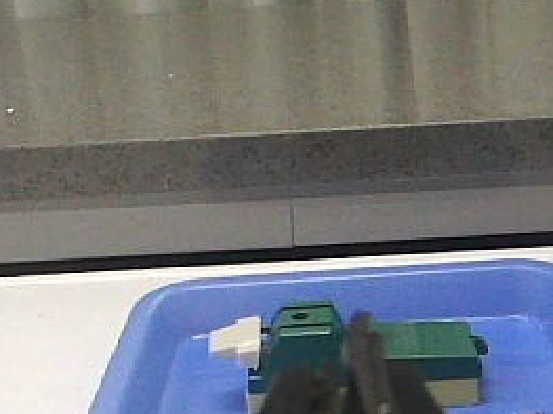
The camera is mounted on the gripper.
nearer item, the spot at (394,400) vs the spot at (511,148):
the spot at (394,400)
the spot at (440,314) depth value:
24.3 in
the spot at (95,362) distance from lens:
24.2 in
the spot at (474,328) observed depth:
23.8 in
camera depth of the spot at (144,402):
21.1 in
true distance the spot at (474,328) to the spot at (440,314):
0.9 in
the spot at (461,299) depth (from camera):
24.3 in
